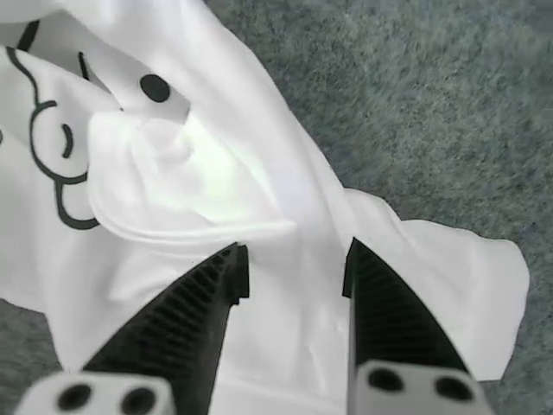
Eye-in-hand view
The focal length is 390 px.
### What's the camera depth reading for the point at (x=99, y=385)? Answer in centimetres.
7.4 cm

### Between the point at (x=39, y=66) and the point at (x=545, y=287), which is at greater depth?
the point at (x=545, y=287)

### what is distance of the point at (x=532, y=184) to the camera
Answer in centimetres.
16.7 cm

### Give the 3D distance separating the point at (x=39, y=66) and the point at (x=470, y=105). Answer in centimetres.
16.8 cm

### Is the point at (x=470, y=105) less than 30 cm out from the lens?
yes

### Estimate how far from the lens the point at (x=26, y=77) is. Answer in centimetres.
15.0 cm

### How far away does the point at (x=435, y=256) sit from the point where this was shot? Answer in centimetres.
16.1 cm

